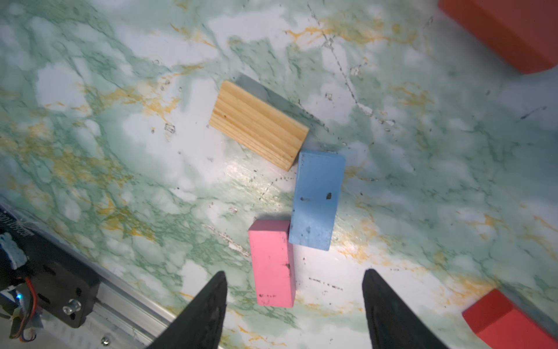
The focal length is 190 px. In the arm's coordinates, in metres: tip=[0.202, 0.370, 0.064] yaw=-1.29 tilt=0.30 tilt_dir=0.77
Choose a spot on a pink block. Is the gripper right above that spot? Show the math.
Pink block: pixel (272, 262)
Where the gripper would land: (299, 237)
Error right in the image ~ -0.018 m
Error up in the image ~ -0.021 m
Image right, in the arm's axes = (cos(yaw), sin(yaw)) = (cos(-1.29), sin(-1.29)) = (0.277, -0.961)
Image up, in the arm's axes = (-sin(yaw), cos(yaw)) = (0.961, 0.277)
Move = error right * image right + error up * image up = -0.018 * (0.277, -0.961) + (-0.021) * (0.961, 0.277) = (-0.025, 0.011) m
Goal = tip + move = (0.202, 0.370) + (-0.025, 0.011) = (0.177, 0.381) m
Distance to move = sqrt((-0.025)**2 + 0.011**2) = 0.027 m
Lined up (within 0.02 m)? 0.027 >= 0.02, so no
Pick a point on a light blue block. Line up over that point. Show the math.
Light blue block: pixel (316, 199)
Where the gripper would land: (299, 237)
Error right in the image ~ 0.012 m
Error up in the image ~ 0.027 m
Image right, in the arm's axes = (cos(yaw), sin(yaw)) = (cos(-1.29), sin(-1.29)) = (0.277, -0.961)
Image up, in the arm's axes = (-sin(yaw), cos(yaw)) = (0.961, 0.277)
Move = error right * image right + error up * image up = 0.012 * (0.277, -0.961) + 0.027 * (0.961, 0.277) = (0.029, -0.004) m
Goal = tip + move = (0.202, 0.370) + (0.029, -0.004) = (0.231, 0.366) m
Distance to move = sqrt(0.029**2 + (-0.004)**2) = 0.029 m
Already lined up (within 0.02 m)? 0.029 >= 0.02, so no
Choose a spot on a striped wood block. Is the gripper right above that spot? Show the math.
Striped wood block: pixel (256, 123)
Where the gripper would land: (299, 237)
Error right in the image ~ -0.027 m
Error up in the image ~ 0.071 m
Image right, in the arm's axes = (cos(yaw), sin(yaw)) = (cos(-1.29), sin(-1.29)) = (0.277, -0.961)
Image up, in the arm's axes = (-sin(yaw), cos(yaw)) = (0.961, 0.277)
Move = error right * image right + error up * image up = -0.027 * (0.277, -0.961) + 0.071 * (0.961, 0.277) = (0.061, 0.046) m
Goal = tip + move = (0.202, 0.370) + (0.061, 0.046) = (0.263, 0.416) m
Distance to move = sqrt(0.061**2 + 0.046**2) = 0.076 m
Lined up (within 0.02 m)? 0.076 >= 0.02, so no
